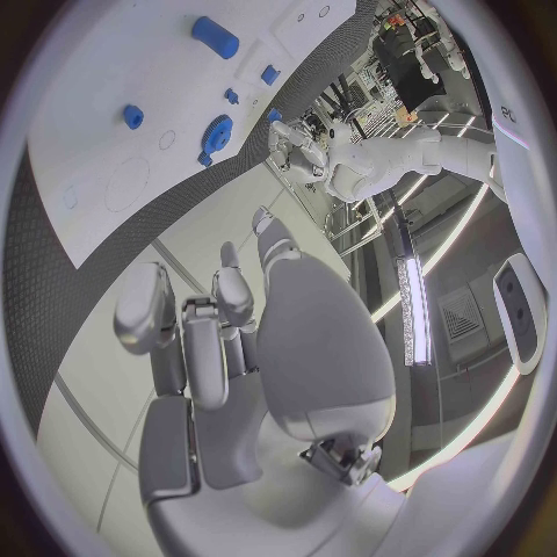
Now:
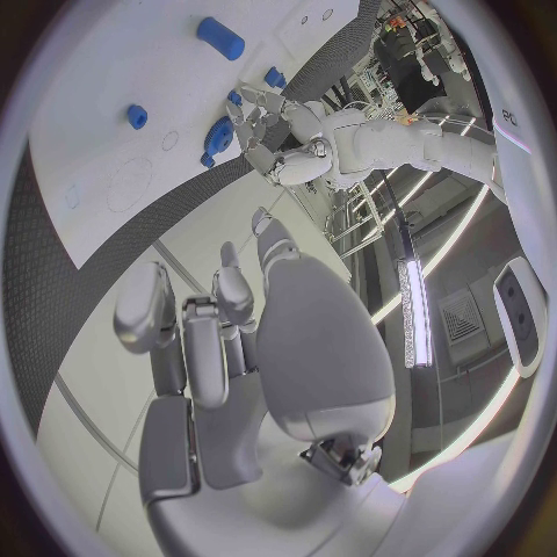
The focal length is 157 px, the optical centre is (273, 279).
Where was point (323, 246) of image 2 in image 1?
[323, 245]
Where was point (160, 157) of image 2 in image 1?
[157, 156]
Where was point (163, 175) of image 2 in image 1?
[160, 174]
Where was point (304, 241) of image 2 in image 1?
[305, 241]
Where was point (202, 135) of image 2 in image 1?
[199, 133]
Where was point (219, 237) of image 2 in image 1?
[219, 236]
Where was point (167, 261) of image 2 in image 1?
[166, 260]
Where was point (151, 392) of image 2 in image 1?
[151, 392]
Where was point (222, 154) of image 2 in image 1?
[219, 153]
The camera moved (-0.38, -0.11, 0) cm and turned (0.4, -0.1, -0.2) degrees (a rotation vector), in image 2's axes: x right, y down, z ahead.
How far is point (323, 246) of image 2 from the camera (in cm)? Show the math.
Match in image 1: (323, 245)
Lens distortion: too large to triangulate
Estimated depth ≈ 148.9 cm
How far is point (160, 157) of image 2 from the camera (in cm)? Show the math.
Match in image 1: (157, 156)
Lens distortion: too large to triangulate
Estimated depth ≈ 14.6 cm
